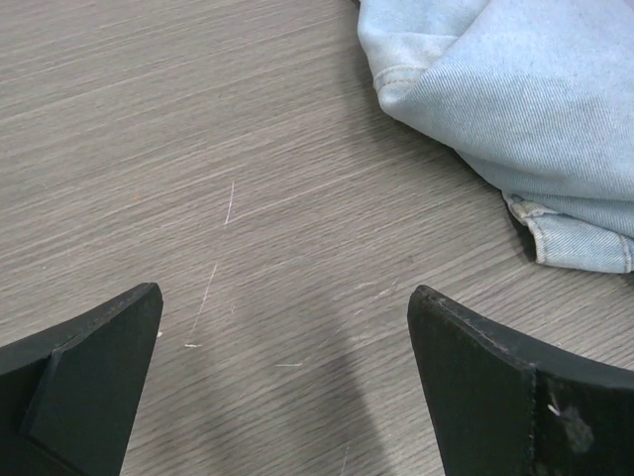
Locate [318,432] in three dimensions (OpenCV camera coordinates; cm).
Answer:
(0.0, 8.7, 19.1)

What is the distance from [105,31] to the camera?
0.299 m

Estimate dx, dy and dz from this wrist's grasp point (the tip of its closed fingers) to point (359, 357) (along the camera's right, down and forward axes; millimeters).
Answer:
(33, 38, 59)

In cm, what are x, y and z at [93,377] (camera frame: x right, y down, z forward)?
(-5.3, 3.3, 9.7)

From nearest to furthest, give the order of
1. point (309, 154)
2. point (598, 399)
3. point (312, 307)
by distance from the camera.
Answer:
1. point (598, 399)
2. point (312, 307)
3. point (309, 154)

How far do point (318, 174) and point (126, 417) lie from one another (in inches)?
6.76

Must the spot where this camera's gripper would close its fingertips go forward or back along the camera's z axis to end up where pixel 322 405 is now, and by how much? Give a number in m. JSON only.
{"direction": "forward", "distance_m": 0.048}

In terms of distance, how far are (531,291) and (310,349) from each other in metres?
0.120

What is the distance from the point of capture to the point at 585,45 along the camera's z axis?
21.0 centimetres

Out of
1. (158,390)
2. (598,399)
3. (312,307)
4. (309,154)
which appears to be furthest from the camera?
(309,154)

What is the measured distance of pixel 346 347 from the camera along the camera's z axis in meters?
0.209

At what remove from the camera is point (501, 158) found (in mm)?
215

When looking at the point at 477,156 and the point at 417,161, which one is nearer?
the point at 477,156

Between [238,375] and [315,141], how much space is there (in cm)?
14.5

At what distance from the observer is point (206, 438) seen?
186 mm

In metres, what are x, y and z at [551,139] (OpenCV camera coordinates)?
(0.106, -0.045, 0.201)

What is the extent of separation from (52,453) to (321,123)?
9.05 inches

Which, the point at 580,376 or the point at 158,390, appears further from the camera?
the point at 158,390

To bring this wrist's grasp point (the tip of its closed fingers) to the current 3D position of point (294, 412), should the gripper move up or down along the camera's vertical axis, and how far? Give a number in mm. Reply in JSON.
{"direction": "down", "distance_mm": 59}

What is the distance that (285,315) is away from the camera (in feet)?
0.701

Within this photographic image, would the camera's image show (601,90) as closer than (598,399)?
No

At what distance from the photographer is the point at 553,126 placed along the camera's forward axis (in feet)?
0.650

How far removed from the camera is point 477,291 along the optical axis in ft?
0.746

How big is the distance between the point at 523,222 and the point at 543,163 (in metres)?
0.042

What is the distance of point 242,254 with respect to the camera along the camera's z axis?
227mm

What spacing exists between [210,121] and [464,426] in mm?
225

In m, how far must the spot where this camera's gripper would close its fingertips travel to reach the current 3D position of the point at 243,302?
0.072
